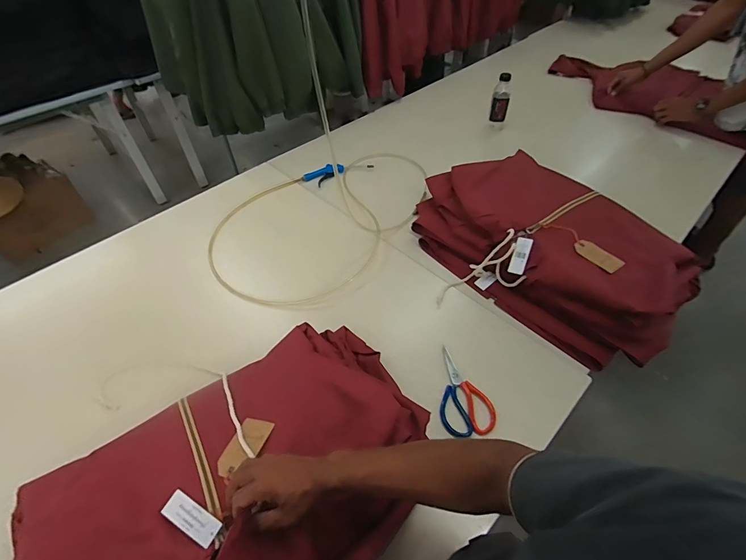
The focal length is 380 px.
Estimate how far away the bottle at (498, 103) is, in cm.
143.8
